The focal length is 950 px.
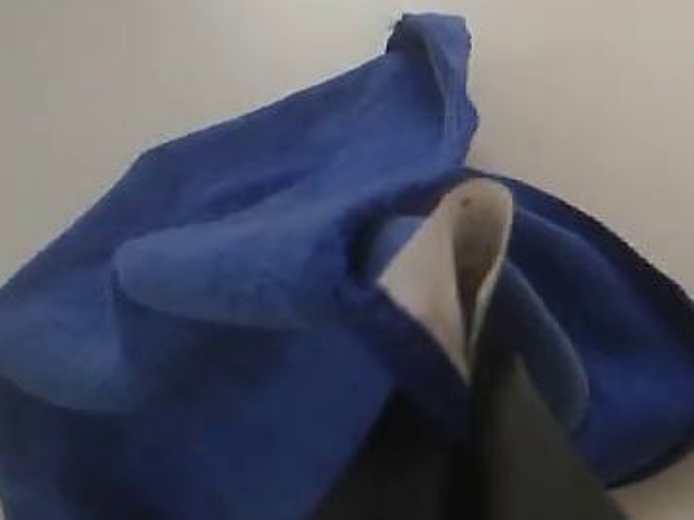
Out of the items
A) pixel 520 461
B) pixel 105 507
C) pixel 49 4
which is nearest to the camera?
pixel 520 461

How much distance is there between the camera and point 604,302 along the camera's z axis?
0.322 meters

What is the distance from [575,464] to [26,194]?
1.105 ft

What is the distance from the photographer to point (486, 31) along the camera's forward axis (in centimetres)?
40.7

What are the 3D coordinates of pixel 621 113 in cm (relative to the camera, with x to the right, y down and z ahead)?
(11.3, -6.0, 38.1)

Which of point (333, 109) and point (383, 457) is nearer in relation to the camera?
point (383, 457)

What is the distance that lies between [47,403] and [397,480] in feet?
0.839

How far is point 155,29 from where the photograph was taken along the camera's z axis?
1.387 ft

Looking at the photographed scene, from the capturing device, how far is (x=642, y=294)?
0.325 m

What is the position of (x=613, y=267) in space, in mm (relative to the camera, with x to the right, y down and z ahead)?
(94, 3, 330)

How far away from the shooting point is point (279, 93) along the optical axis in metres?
0.400

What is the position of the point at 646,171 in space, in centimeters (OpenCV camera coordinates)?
(11.9, -3.5, 36.7)

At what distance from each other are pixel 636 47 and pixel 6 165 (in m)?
0.265

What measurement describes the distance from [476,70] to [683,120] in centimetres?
8.9

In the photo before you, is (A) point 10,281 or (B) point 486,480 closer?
(B) point 486,480

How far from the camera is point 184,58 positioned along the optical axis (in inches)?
16.28

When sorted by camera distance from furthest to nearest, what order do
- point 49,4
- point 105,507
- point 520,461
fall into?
point 49,4
point 105,507
point 520,461

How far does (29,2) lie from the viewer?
0.436 metres

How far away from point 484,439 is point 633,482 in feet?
0.775

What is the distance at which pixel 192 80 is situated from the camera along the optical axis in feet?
1.339

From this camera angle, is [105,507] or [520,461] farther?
[105,507]

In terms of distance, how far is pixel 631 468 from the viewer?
30.5 centimetres
